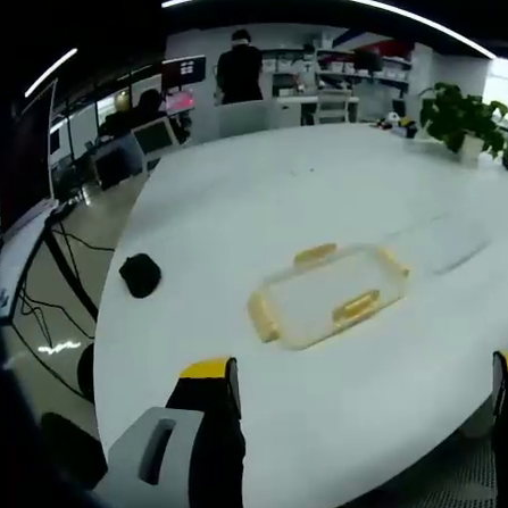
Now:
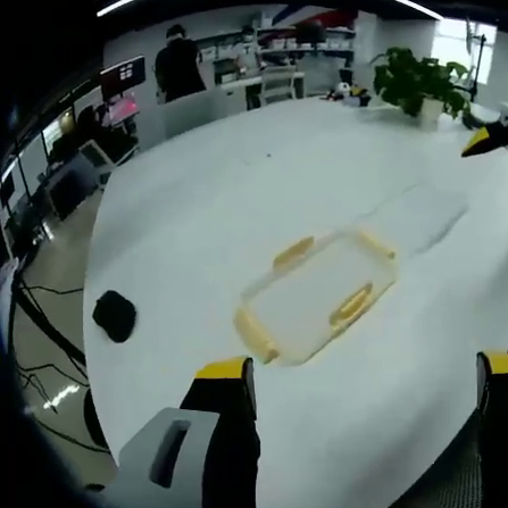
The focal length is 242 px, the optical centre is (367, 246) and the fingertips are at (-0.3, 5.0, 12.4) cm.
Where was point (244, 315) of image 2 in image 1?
[259, 298]
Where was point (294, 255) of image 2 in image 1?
[315, 257]
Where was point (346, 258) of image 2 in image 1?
[361, 268]
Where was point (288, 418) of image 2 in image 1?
[282, 397]
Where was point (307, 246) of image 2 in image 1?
[328, 251]
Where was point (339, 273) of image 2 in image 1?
[352, 279]
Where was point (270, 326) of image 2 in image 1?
[279, 312]
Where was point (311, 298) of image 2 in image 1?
[322, 296]
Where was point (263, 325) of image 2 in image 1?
[273, 309]
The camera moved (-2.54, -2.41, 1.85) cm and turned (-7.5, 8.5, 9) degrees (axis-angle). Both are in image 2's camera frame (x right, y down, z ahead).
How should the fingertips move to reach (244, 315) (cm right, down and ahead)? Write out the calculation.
Match in image 1: (259, 298)
Lens distortion: significant, but it mostly cancels in the depth
Without the rotation = (259, 298) rotated by (7.5, -8.5, -9) degrees = (224, 288)
Parallax in y = 288 - 315 = -27 px
Pixels from centre = 288 - 246 = 42 px
Depth = (focal length × move down - pixels from centre × move ahead) / parallax = (242 × (-2.41) - 42 × 1.85) / (-27) = (-583.22 - 77.7) / (-27) = -660.92 / (-27) = 24.5 cm
Right of the camera ≈ -14.1 cm
Down from the camera ≈ 7.9 cm
Offset = (right, down, depth) - fingertips = (-14.1, 7.9, 24.5) - (-0.3, 5.0, 12.4) = (-13.8, 2.9, 12.1) cm
If I closed now, would that point be between the fingertips? no
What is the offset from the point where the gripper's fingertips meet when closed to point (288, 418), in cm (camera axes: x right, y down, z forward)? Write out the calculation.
Match in image 1: (282, 397)
Lens distortion: too large to triangulate
Estimated depth ≈ 16.7 cm
Right of the camera ≈ -7.1 cm
Down from the camera ≈ 15.4 cm
Offset = (right, down, depth) - fingertips = (-7.1, 15.4, 16.7) - (-0.3, 5.0, 12.4) = (-6.8, 10.4, 4.3) cm
If I closed now, would that point be between the fingertips? no
